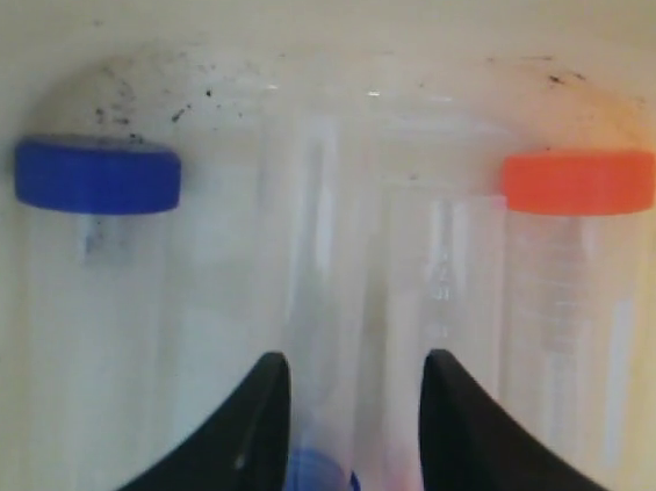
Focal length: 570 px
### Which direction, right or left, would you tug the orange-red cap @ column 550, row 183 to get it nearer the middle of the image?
Left

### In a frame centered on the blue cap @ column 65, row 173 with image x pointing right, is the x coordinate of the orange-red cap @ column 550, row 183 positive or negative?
Positive

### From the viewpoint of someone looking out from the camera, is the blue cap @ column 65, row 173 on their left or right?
Left

